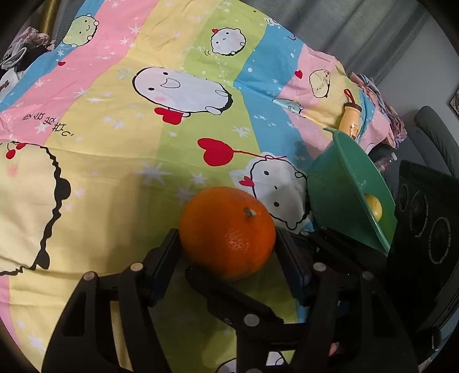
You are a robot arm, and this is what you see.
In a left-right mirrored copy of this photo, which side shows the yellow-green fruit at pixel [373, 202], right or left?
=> Left.
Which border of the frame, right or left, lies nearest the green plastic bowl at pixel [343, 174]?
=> Right.
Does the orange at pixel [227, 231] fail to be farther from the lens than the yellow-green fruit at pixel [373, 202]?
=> Yes.
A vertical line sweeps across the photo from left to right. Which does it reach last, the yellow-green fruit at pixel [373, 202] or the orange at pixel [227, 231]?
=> The yellow-green fruit.
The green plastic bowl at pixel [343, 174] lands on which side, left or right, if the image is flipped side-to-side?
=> Left.
